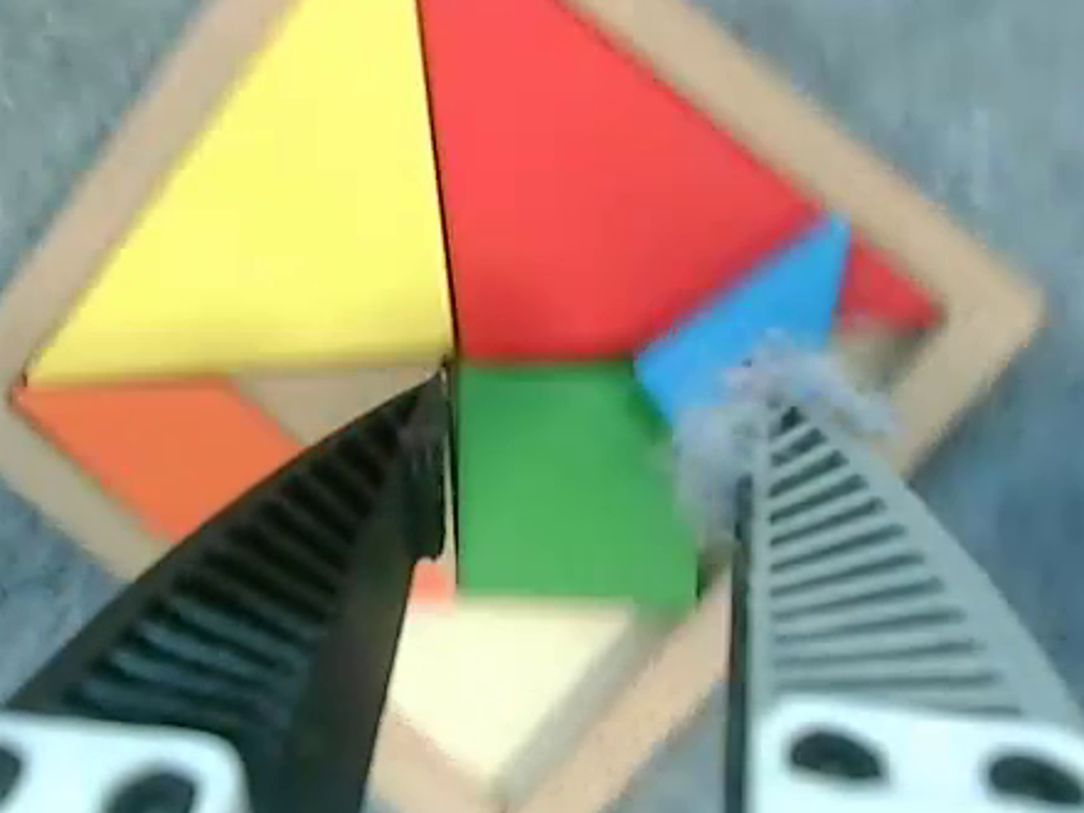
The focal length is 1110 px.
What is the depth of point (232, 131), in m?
0.17
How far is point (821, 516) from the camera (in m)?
0.10
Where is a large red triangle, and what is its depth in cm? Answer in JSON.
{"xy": [599, 186], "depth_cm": 16.2}
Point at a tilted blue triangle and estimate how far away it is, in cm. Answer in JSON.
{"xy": [747, 319], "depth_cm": 15.4}
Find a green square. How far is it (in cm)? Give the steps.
Position in the image: (562, 484)
Edge pixels: (577, 365), (577, 599)
Size in the image = 599 - 365 = 234 px
Actual size ~ 3.6 cm
Depth = focal length * actual size / size in the image = 1110 * 3.6 / 234 = 17.1 cm
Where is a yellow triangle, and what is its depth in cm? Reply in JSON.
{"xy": [282, 203], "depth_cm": 16.9}
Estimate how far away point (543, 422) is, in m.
0.17
